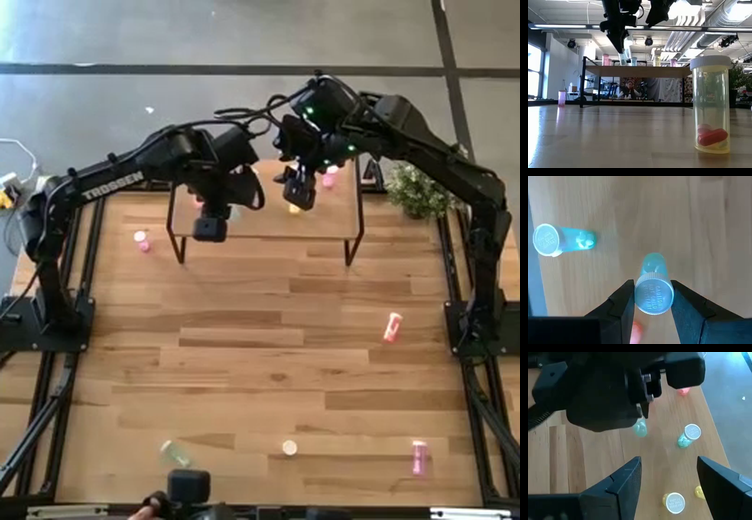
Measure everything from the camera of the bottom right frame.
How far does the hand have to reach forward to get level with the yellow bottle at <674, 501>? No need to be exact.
0.07 m
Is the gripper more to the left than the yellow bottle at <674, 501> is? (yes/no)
yes
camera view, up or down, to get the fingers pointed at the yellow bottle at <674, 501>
down
